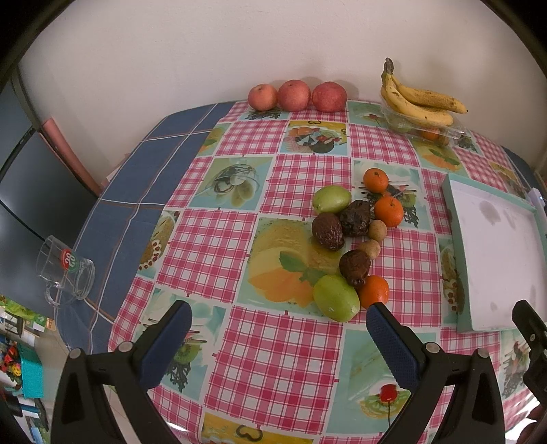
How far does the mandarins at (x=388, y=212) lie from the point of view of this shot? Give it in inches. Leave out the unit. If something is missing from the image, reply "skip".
8.8

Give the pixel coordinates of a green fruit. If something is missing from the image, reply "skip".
(x=336, y=296)

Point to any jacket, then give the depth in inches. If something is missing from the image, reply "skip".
skip

